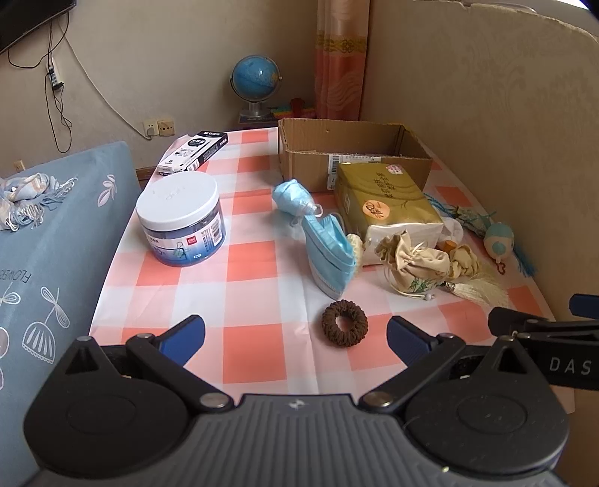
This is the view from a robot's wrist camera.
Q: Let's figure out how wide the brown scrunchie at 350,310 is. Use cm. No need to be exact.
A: About 4cm, judging by the image.
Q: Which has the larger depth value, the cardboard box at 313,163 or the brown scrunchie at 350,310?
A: The cardboard box is farther.
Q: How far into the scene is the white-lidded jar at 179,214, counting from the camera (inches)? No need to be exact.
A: About 10in from the camera.
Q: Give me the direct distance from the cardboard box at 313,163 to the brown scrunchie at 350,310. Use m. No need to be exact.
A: roughly 0.21m
